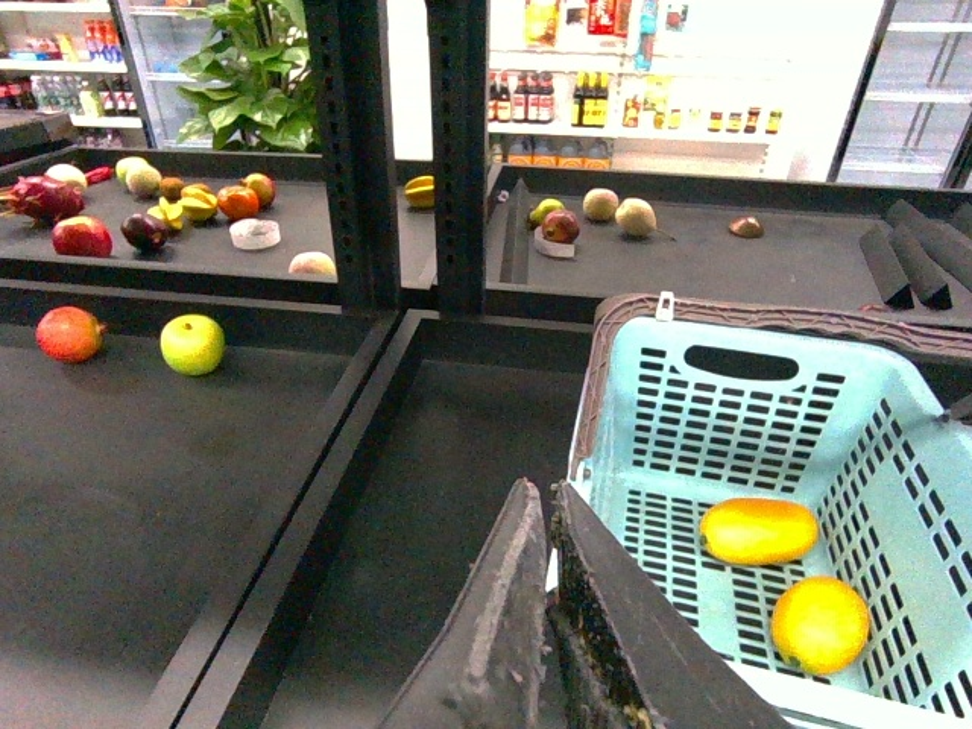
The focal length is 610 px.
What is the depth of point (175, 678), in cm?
43.1
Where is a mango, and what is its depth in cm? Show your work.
Position in the image: (757, 529)
Edge pixels: (700, 531), (819, 531)
Span in the image = 819 − 700 = 119 px
True span ≈ 10.6 cm
Distance from the camera = focal length × true span ÷ span in the image = 610 × 10.6 ÷ 119 = 54.3 cm
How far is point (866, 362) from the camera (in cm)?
55.3
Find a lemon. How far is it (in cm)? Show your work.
Position in the image: (822, 621)
Edge pixels: (800, 666), (842, 581)
Span in the image = √((842 − 800)² + (666 − 581)²) = 95 px
True span ≈ 7.7 cm
Distance from the camera = focal length × true span ÷ span in the image = 610 × 7.7 ÷ 95 = 49.4 cm
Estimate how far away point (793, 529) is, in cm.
55.4
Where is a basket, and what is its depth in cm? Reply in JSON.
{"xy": [637, 439], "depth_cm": 65.7}
